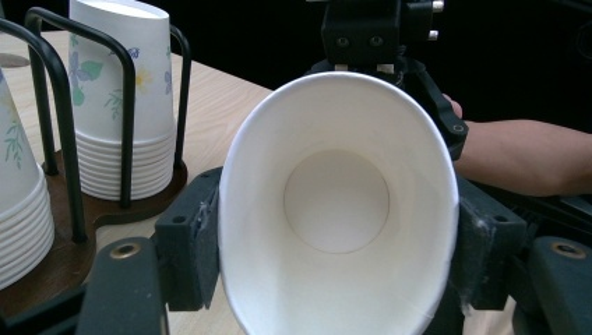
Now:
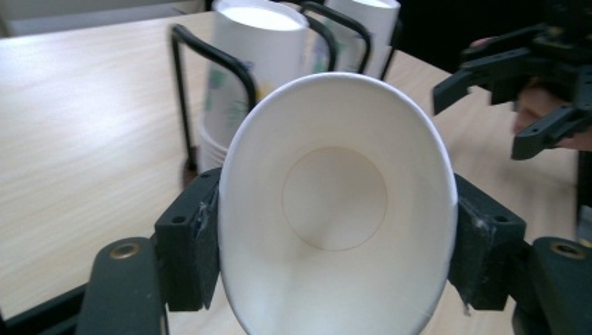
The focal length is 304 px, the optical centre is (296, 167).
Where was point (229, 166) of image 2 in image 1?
moved
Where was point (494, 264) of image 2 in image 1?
on the gripper
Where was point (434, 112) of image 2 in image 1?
hidden
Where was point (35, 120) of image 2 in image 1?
out of view
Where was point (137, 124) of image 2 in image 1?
out of view
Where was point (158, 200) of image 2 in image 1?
out of view
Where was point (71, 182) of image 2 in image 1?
out of view
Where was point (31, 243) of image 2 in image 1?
out of view
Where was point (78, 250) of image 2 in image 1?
out of view
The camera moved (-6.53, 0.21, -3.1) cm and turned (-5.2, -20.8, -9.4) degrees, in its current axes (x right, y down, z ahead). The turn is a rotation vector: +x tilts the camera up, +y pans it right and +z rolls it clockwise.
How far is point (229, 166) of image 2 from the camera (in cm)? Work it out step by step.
In image 1: it moved, so can't triangulate
Depth ≈ 8.2 cm
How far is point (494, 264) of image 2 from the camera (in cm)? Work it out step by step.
In image 1: it moves with the camera, so can't triangulate
Depth ≈ 6.8 cm
